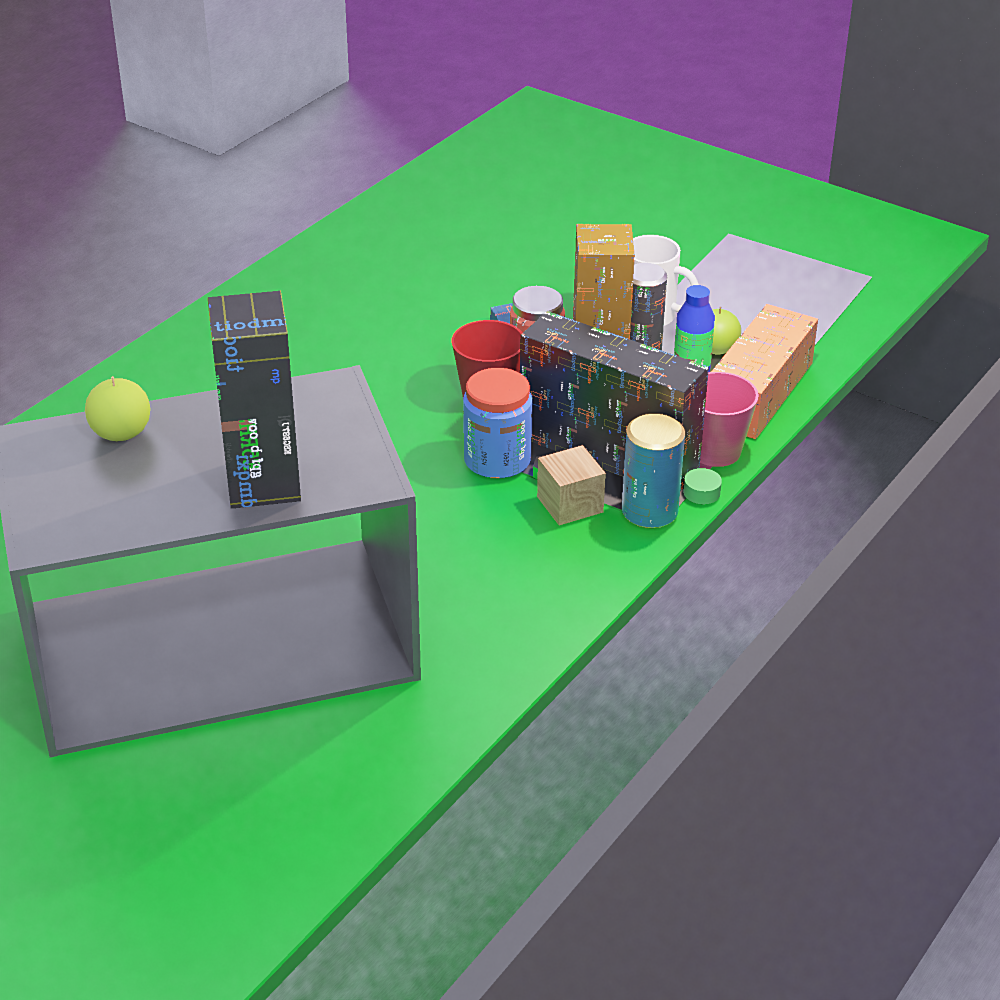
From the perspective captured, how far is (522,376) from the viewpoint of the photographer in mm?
2167

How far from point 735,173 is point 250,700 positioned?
4.222ft

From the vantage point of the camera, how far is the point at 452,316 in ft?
8.120

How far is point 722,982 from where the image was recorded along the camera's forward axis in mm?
1607

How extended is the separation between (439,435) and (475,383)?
13.5 cm

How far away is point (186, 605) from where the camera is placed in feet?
6.602

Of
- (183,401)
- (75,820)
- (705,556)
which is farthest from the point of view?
(705,556)

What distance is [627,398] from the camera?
6.981 ft

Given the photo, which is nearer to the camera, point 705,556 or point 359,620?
point 359,620

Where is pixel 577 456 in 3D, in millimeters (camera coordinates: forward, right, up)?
(2137, 90, 51)

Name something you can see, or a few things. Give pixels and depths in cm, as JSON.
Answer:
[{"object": "block", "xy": [571, 485], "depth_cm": 210.0}, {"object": "box", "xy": [606, 390], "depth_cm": 213.9}]

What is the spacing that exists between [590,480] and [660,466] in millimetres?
90

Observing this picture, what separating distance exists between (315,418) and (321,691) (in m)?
0.285

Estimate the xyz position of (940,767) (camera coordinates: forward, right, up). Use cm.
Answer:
(204.9, 49.2, -29.9)

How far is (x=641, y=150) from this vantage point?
9.315 ft

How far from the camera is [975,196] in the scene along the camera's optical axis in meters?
3.049

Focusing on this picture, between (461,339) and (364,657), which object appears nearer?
(364,657)

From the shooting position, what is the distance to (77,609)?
2.006m
